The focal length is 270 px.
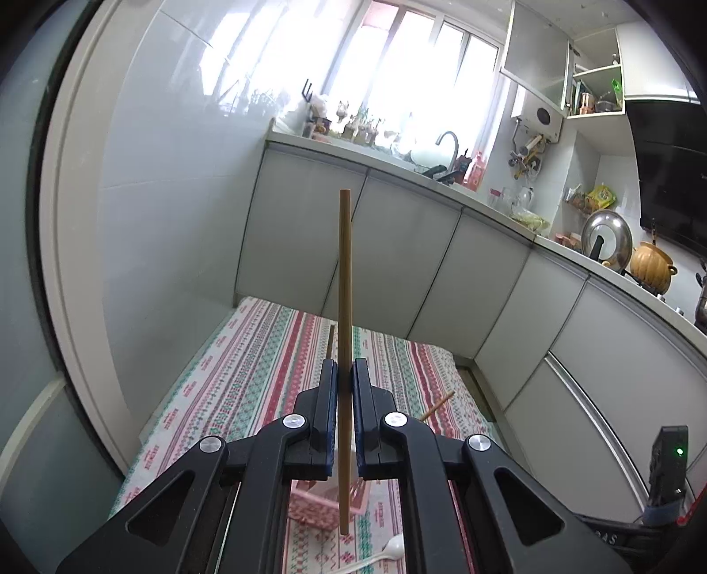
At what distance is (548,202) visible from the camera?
4.016 feet

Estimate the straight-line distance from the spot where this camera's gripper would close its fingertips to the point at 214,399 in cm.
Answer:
34.3

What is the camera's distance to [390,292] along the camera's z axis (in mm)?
1125

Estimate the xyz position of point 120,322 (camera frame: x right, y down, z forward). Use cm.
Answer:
(-43.4, 4.8, 39.0)

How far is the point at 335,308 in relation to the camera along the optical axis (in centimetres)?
116.3

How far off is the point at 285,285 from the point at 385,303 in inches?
16.81

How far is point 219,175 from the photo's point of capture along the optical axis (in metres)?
0.638

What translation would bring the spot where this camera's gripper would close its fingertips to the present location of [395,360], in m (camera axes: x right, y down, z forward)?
(0.122, 0.116, 0.511)

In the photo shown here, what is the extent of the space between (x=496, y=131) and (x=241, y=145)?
149.8cm

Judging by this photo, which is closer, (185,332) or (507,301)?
(185,332)

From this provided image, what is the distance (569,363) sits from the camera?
0.672 meters

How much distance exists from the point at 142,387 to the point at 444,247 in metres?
1.133

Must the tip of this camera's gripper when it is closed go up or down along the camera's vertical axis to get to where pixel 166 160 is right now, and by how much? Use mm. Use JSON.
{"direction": "up", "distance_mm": 298}

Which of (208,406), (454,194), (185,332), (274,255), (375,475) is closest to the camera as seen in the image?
(375,475)

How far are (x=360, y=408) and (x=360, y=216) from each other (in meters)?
0.976

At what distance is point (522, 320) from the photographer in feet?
3.253

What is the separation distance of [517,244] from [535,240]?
0.093 m

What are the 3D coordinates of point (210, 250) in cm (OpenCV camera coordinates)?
(-41.6, -14.7, 75.7)

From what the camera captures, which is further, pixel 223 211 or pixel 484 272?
pixel 484 272

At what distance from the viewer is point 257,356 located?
0.503 meters

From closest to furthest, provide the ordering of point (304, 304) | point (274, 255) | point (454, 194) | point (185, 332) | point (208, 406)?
point (208, 406), point (185, 332), point (454, 194), point (274, 255), point (304, 304)

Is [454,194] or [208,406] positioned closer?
[208,406]

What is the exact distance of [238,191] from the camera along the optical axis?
32.21 inches

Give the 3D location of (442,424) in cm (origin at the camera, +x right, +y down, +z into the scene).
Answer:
(19.5, 25.4, 48.2)

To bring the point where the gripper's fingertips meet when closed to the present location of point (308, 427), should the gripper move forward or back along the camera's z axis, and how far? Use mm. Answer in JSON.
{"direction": "back", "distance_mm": 54}

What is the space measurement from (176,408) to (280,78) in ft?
3.303

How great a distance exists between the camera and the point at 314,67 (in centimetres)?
96.3
